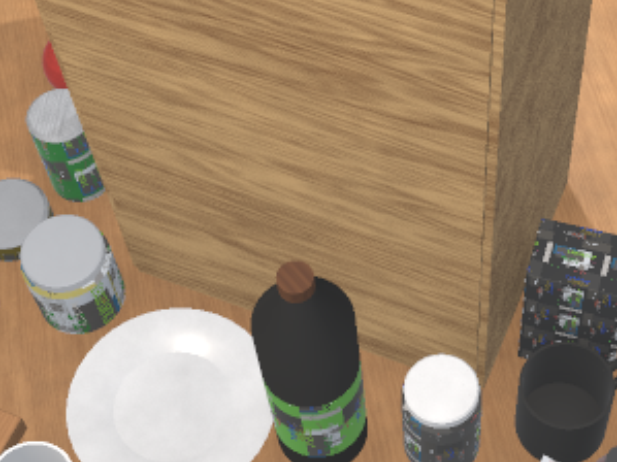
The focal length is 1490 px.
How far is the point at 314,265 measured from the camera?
1366 mm

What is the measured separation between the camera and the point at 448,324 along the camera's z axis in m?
1.36

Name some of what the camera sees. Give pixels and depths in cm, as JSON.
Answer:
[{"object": "jar", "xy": [442, 415], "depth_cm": 130.1}, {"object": "block", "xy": [1, 434], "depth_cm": 144.1}]

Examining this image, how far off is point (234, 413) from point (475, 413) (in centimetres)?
26.0

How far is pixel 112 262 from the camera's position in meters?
1.47

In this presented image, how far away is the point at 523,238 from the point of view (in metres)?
1.37

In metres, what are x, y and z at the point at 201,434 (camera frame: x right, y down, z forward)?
(-0.103, 0.197, 1.449)

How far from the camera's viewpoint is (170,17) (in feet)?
3.65

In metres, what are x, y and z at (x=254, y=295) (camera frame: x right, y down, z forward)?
(-0.053, 0.064, 1.482)

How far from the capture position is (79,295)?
4.749ft

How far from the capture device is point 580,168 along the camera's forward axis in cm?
157.2

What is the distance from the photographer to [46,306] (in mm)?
1471
